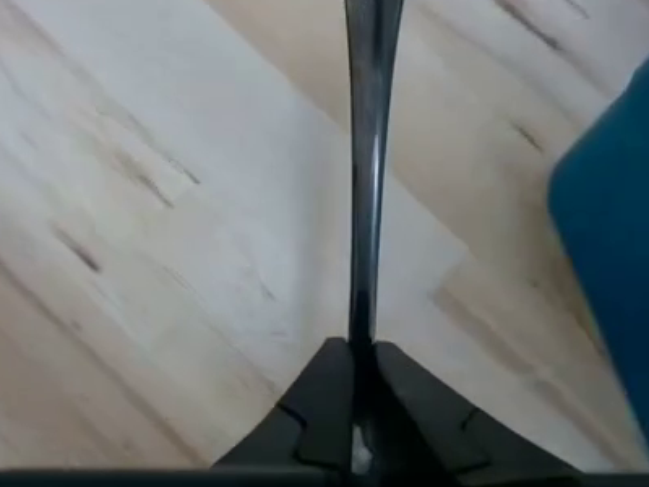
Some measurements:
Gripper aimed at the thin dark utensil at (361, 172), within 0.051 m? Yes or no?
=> yes
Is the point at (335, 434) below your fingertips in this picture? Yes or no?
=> yes
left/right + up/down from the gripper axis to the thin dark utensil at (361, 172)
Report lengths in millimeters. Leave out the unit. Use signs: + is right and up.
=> -1, 37
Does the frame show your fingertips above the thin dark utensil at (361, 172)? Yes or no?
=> no
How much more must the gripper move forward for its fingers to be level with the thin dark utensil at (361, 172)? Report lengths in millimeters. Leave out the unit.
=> 16
